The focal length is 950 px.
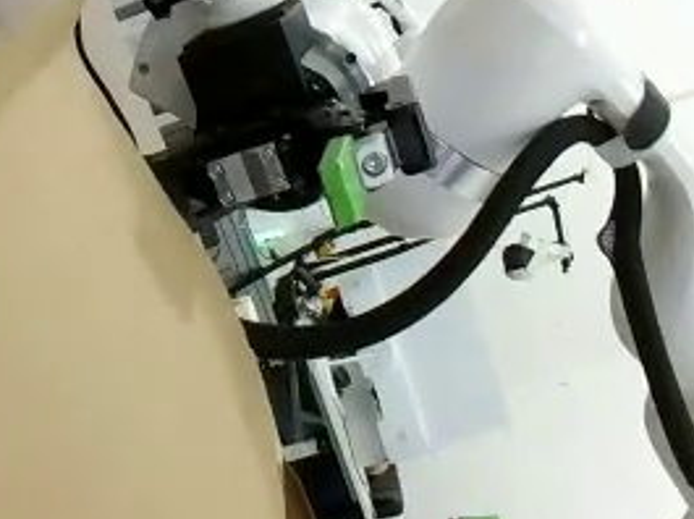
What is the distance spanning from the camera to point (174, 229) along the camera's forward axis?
300 millimetres

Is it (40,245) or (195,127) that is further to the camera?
(195,127)

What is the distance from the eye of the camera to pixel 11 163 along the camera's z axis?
0.171 meters

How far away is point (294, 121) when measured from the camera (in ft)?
1.270

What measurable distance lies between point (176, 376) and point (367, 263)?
2.513 meters

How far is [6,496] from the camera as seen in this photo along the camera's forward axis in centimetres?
12.2

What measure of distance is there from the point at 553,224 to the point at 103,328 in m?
2.874

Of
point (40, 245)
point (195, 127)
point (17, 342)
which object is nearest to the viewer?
point (17, 342)

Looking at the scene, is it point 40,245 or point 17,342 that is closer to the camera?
point 17,342

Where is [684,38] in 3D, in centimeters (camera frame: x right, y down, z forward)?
(151.0, -96.2, 393.9)

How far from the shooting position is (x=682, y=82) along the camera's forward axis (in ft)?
13.161

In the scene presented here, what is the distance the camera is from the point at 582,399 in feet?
12.905

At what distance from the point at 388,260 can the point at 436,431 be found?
0.539 metres

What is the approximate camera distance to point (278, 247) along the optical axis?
2.366m

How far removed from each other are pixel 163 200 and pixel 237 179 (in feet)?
0.274

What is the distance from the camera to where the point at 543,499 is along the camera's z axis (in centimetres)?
349.7

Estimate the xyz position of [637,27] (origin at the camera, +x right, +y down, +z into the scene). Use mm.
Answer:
(1280, -991, 3911)

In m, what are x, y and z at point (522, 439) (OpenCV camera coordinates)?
(0.733, 0.723, 3.807)

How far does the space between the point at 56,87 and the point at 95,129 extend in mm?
28

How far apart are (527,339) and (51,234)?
4.007 m

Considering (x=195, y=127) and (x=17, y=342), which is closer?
(x=17, y=342)

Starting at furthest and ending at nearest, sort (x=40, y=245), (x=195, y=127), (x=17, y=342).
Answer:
(x=195, y=127), (x=40, y=245), (x=17, y=342)

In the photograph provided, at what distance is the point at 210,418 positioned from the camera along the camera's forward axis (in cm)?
25.7
